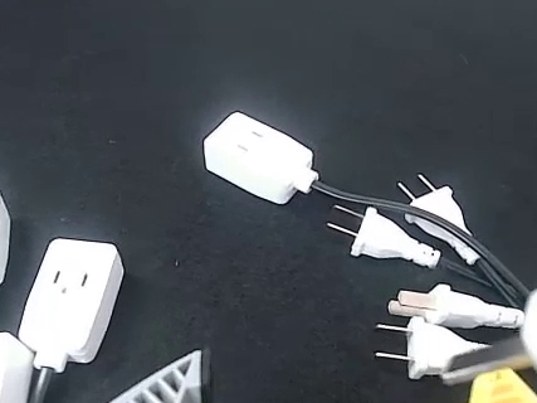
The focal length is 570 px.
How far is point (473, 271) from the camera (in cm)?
25.6
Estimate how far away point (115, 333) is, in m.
0.24
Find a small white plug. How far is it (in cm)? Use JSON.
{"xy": [445, 307], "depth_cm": 22.9}
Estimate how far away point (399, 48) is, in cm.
34.7
